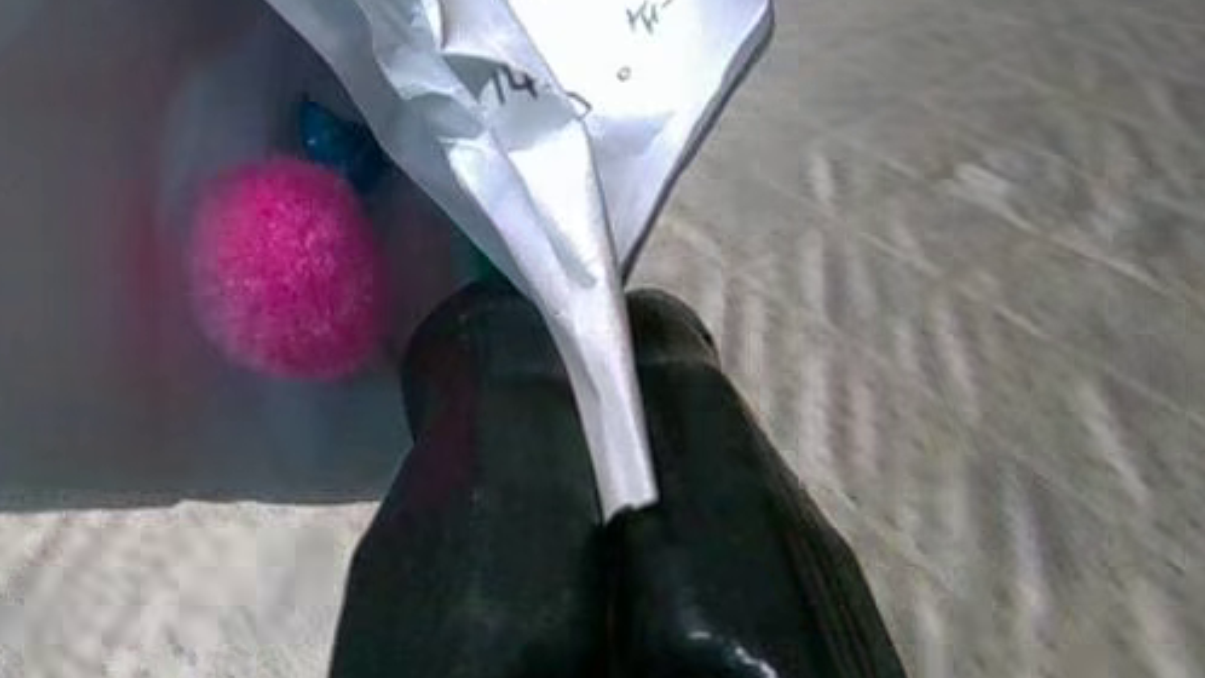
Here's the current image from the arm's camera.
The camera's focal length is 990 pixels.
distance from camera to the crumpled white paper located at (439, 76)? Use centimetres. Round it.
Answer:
9
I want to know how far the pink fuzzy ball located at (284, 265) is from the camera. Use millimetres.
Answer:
97
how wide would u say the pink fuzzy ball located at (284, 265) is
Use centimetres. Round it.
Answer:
2
